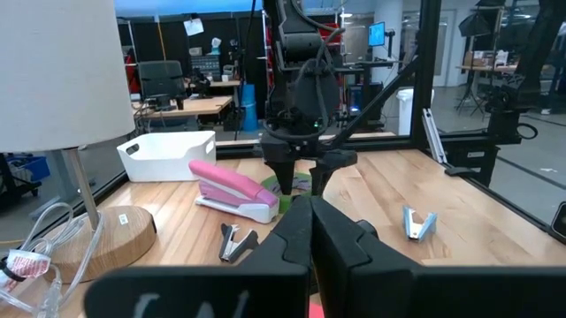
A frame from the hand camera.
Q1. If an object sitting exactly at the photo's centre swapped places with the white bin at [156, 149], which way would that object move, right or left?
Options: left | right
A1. left

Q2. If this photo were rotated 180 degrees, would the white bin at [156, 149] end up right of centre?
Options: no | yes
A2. yes

